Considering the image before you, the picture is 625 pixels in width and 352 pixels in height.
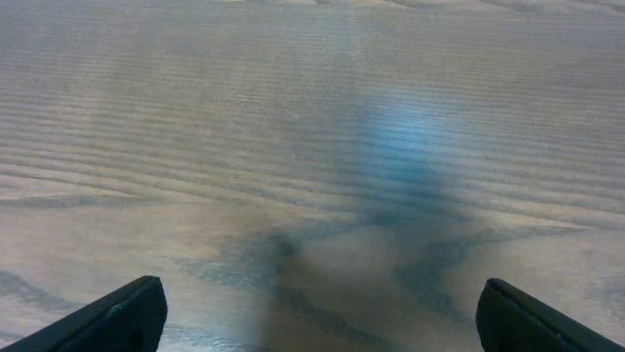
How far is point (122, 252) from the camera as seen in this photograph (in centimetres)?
19.5

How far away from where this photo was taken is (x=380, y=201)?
202mm

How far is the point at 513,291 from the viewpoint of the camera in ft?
0.26

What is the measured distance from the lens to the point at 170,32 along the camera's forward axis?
271 mm

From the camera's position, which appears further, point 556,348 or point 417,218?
point 417,218

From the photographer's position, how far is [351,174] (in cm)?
21.0

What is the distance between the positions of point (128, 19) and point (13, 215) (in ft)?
0.56

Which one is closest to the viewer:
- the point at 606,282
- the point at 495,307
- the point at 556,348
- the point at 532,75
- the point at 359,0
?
the point at 556,348

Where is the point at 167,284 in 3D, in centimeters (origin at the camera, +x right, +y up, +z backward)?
(-7.9, -5.9, -18.7)

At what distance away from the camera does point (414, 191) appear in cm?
20.4

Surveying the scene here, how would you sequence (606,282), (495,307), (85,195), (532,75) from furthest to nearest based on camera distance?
1. (532,75)
2. (85,195)
3. (606,282)
4. (495,307)

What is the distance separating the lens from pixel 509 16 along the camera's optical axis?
0.865ft

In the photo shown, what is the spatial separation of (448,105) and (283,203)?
0.13m

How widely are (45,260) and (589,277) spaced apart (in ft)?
0.98

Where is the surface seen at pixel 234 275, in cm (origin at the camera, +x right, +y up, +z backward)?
(-4.3, -5.4, -18.7)

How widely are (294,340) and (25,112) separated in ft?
0.79

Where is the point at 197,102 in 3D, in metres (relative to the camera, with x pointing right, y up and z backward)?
(-0.080, 0.051, -0.239)

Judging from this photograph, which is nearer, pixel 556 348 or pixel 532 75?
pixel 556 348

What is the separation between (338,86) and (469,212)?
0.12m

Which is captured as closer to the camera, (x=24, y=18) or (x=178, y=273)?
(x=178, y=273)

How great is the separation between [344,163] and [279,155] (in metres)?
0.04

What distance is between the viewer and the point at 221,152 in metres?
0.22

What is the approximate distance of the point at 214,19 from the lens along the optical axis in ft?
0.90
